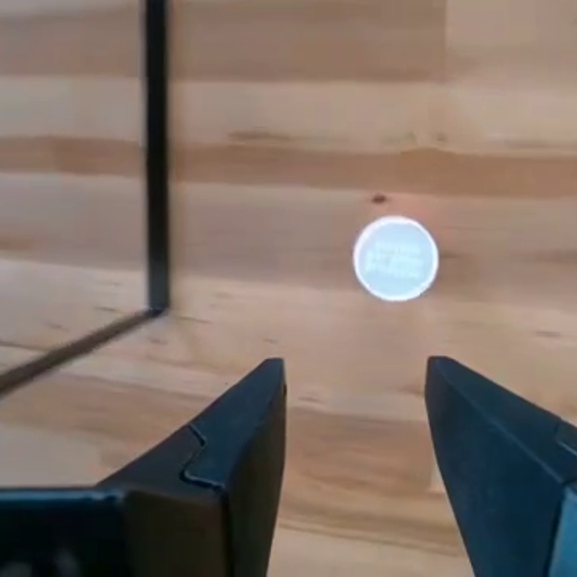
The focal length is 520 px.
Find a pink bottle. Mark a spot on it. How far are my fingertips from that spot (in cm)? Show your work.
Where the fingertips would meet: at (364, 379), depth ≈ 10.9 cm
Pink bottle: at (396, 258), depth ≈ 16.6 cm
Forward = object depth - fingertip depth = 16.6 - 10.9 = 5.7 cm
Right of the fingertips ≈ 1.6 cm
Down from the fingertips ≈ -2.9 cm
Straight-line distance = √(forward² + right² + down²) = √(5.7² + 1.6² + (-2.9)²) = 6.6 cm
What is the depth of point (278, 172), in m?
0.237
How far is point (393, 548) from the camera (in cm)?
25.9
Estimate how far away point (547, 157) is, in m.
0.214
